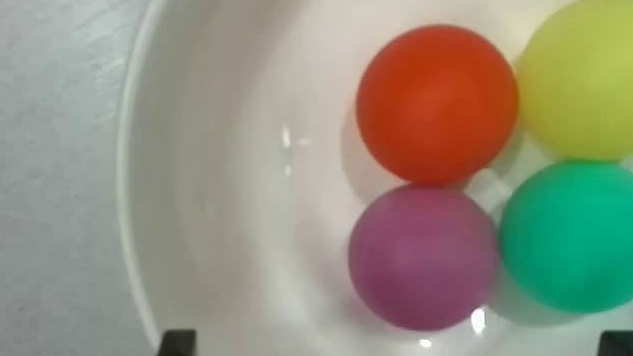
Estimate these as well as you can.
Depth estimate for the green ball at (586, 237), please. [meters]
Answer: From the viewpoint of this photo, the green ball at (586, 237) is 0.177 m away.
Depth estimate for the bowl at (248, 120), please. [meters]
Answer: From the viewpoint of this photo, the bowl at (248, 120) is 0.189 m away.
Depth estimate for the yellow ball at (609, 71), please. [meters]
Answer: From the viewpoint of this photo, the yellow ball at (609, 71) is 0.170 m away.
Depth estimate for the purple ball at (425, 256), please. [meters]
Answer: From the viewpoint of this photo, the purple ball at (425, 256) is 0.180 m away.
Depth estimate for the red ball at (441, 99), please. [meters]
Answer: From the viewpoint of this photo, the red ball at (441, 99) is 0.172 m away.
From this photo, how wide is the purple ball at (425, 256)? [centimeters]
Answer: Side to side, the width of the purple ball at (425, 256) is about 3.7 cm.
